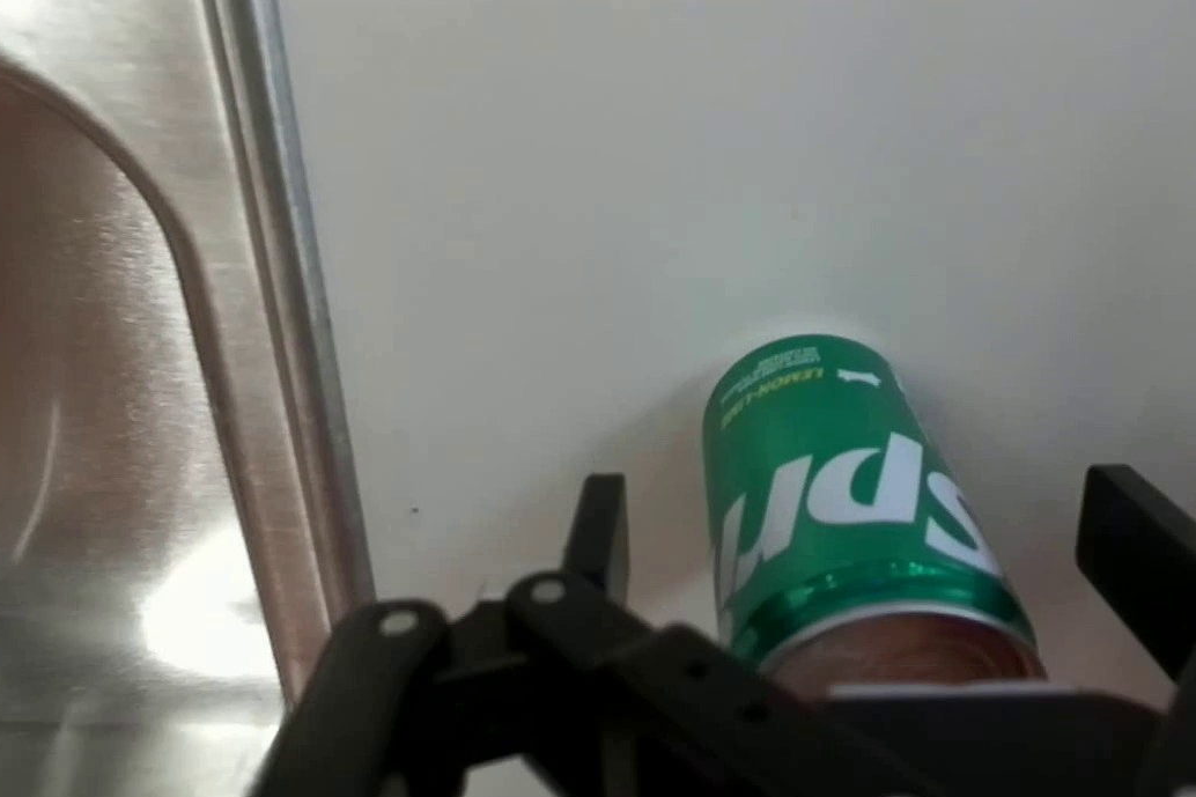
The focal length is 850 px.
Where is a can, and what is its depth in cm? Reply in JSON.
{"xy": [849, 541], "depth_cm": 14.7}
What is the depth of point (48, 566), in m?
0.259
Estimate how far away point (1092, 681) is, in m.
0.292
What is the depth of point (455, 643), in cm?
11.3
